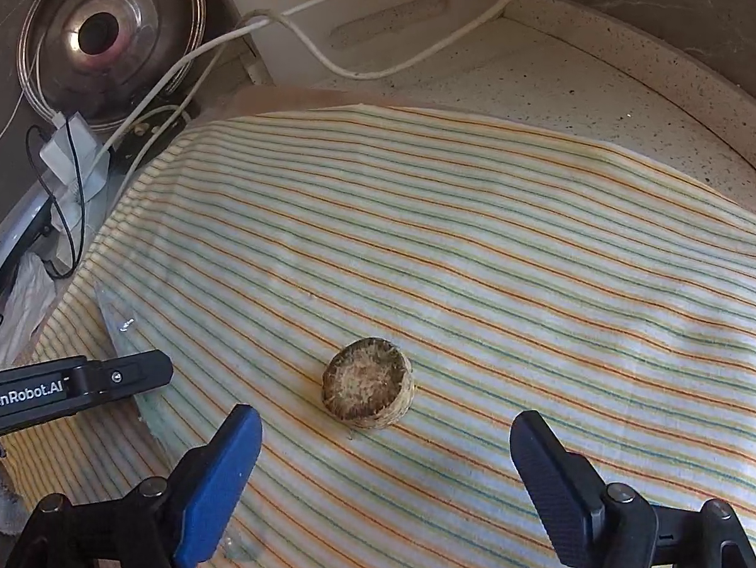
Reading the image from left to right, which do you come to first, the round brown stub or the metal lid?
Answer: The metal lid.
If a photographer sorted just the metal lid and the round brown stub into near and far layers, would the metal lid go in the background or the foreground?
Answer: The background.
Suppose a leash fixed at the camera lets a toy go as far as the round brown stub at most. Could the toy get to the metal lid?
Answer: No.
Would turning the camera to the left make the metal lid drift toward the edge of the frame?
Answer: No.
